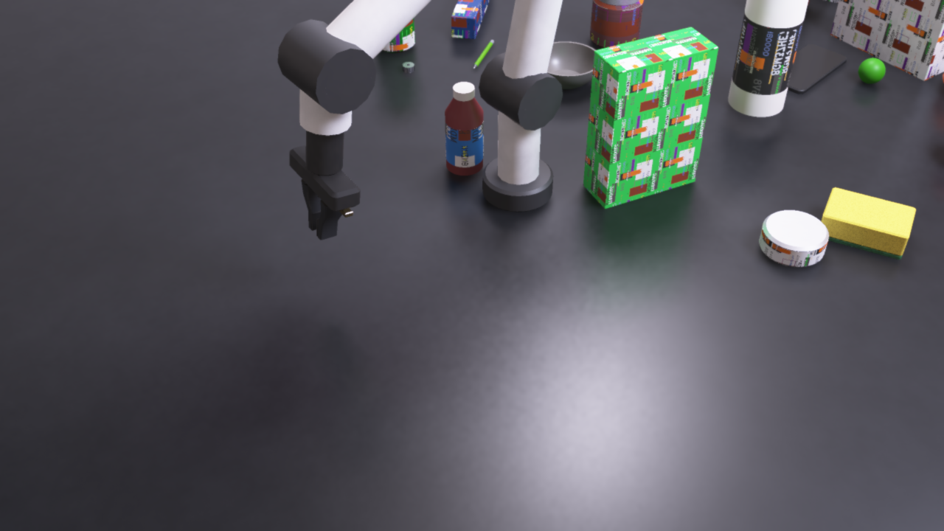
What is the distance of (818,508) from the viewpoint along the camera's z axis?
1023 mm

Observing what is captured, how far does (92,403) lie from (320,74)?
0.460 meters

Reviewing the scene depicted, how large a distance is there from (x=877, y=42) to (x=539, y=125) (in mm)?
746

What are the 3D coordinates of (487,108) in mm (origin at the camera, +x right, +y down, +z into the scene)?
(24, -253, 1603)

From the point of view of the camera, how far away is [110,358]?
118.8cm

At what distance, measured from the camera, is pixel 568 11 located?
1857 millimetres

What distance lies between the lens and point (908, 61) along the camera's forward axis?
5.482 feet

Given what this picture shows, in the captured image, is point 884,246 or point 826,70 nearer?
point 884,246

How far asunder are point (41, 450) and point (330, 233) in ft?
1.329

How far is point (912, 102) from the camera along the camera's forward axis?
161.2 centimetres

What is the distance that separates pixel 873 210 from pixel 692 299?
0.965 feet

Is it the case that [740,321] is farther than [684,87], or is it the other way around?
[684,87]

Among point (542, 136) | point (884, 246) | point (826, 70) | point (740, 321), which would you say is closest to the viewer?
point (740, 321)

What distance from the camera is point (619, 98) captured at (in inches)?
50.61

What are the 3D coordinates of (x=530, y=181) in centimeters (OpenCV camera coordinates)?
(8.2, -11.8, 139.2)

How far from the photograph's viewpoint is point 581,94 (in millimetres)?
1634

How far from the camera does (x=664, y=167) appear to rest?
1.403 m
